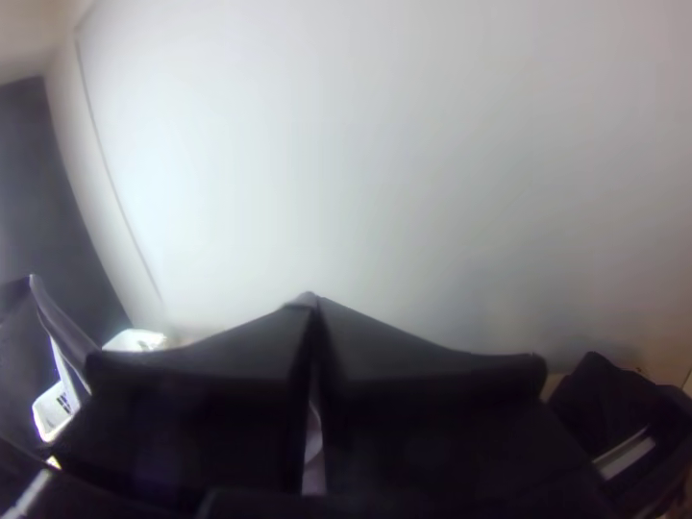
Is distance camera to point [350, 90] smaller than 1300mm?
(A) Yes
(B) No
(A) Yes
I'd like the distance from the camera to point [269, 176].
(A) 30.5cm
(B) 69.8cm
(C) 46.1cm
(B) 69.8cm
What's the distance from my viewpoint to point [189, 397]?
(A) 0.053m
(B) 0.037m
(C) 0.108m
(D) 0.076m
(B) 0.037m
